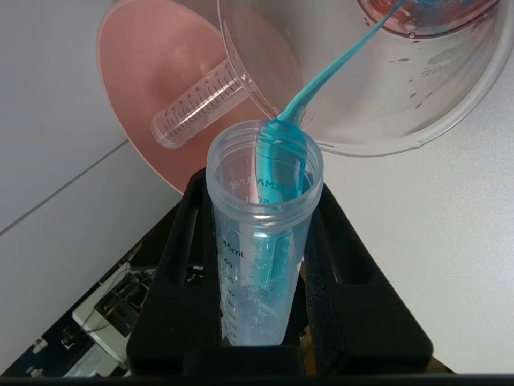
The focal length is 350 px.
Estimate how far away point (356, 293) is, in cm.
7.5
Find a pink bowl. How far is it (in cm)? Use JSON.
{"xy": [160, 46], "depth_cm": 24.5}
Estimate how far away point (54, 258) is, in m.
0.469
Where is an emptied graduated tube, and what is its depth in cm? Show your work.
Pixel: (216, 94)
Edges: (185, 91), (209, 124)
Span in pixels = √((209 − 185)² + (124 − 91)²) = 41 px
Physical span ≈ 2.7 cm
Distance = focal length × physical span / span in pixels = 350 × 2.7 / 41 = 23.0 cm
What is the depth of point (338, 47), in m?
0.209
